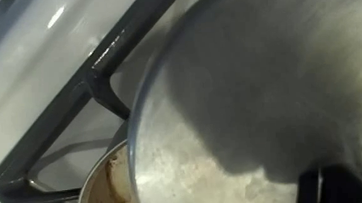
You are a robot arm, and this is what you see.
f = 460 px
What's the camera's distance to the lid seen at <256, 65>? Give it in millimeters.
154 millimeters
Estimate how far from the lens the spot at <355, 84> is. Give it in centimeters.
15.2 centimeters
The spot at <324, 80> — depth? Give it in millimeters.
153 millimeters
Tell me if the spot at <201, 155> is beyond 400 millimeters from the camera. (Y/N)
N
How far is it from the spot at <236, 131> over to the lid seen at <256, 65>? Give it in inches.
1.0 inches
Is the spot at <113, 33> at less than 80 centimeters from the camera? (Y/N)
Y
